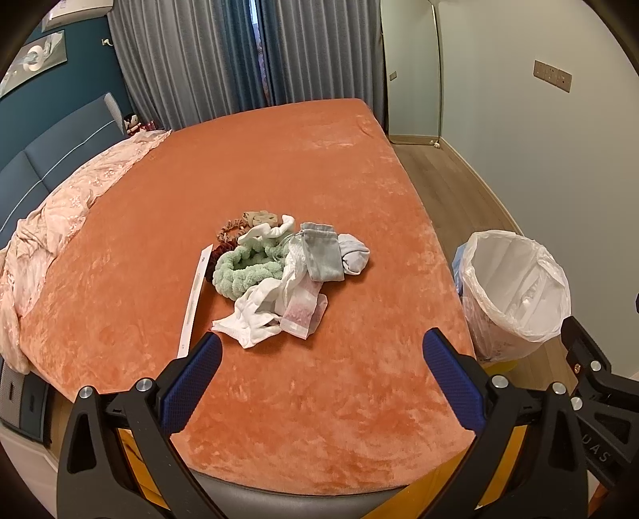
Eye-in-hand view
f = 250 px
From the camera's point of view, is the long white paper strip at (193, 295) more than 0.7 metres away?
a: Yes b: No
b: No

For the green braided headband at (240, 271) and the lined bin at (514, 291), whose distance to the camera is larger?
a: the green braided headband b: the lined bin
b: the lined bin

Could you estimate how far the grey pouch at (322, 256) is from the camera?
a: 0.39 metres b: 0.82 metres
a: 0.39 metres

